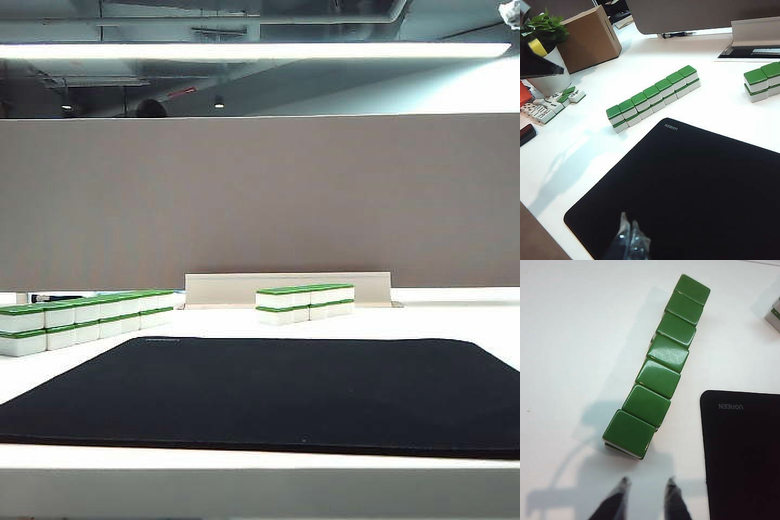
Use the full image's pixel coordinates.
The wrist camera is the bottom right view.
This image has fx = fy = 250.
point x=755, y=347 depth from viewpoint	36.4 centimetres.
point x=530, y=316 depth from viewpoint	30.7 centimetres.
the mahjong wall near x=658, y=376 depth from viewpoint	26.7 centimetres.
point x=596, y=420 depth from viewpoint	28.4 centimetres.
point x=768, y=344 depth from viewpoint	37.1 centimetres.
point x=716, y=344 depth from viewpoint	35.1 centimetres.
